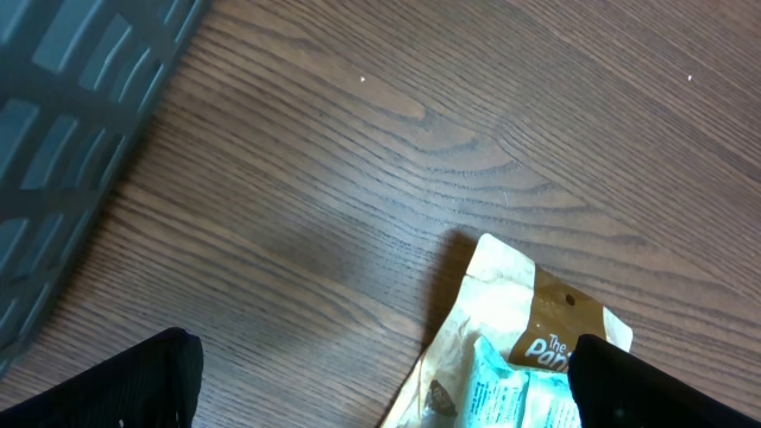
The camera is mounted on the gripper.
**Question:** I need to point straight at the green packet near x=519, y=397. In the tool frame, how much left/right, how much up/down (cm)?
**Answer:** 7.1 cm to the right, then 9.9 cm down

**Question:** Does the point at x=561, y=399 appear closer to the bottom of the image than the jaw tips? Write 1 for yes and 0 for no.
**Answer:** 1

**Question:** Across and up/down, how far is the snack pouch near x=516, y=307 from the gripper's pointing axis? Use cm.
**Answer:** 7.7 cm to the right, then 7.1 cm down

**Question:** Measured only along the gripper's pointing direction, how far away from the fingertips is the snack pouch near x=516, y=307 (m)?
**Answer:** 0.102 m

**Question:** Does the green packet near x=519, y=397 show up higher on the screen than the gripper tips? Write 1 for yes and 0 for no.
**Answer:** 0

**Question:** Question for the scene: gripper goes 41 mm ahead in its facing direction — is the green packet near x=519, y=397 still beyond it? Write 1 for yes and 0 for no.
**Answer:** 1

